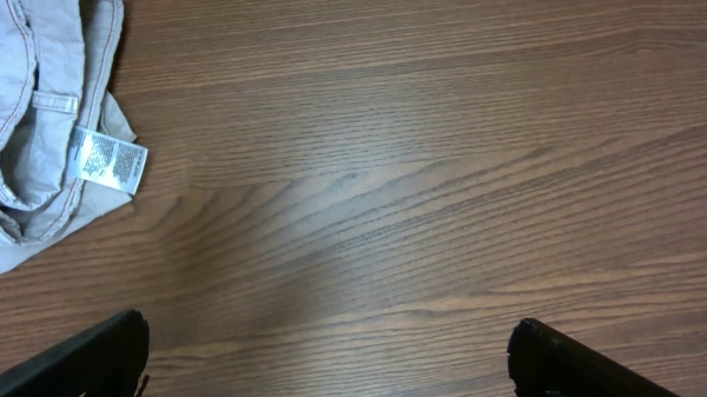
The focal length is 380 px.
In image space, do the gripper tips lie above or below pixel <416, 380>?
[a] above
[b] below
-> a
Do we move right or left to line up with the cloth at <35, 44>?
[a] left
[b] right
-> a
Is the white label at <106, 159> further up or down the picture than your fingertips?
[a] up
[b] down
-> a
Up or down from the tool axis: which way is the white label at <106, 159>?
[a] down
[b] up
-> a
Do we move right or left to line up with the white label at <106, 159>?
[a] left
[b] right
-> a
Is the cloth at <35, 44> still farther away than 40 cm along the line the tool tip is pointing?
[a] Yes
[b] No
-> b
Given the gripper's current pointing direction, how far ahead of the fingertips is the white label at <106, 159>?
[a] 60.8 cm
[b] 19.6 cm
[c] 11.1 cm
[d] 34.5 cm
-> b
